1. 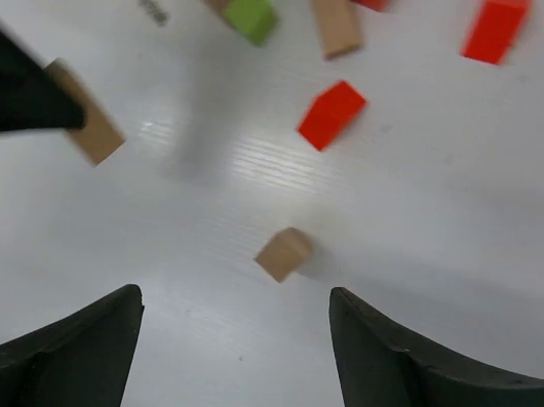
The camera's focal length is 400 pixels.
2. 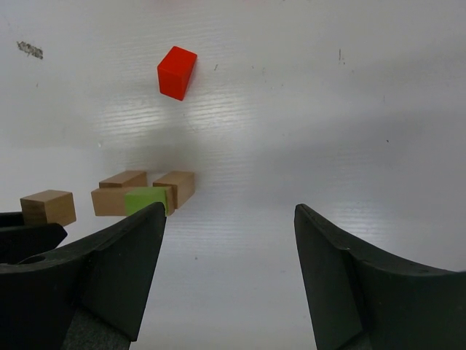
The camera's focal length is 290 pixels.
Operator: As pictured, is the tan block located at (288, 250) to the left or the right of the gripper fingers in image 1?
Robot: right
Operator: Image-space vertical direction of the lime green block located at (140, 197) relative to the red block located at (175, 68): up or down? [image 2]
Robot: down
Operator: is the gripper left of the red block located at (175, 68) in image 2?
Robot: no
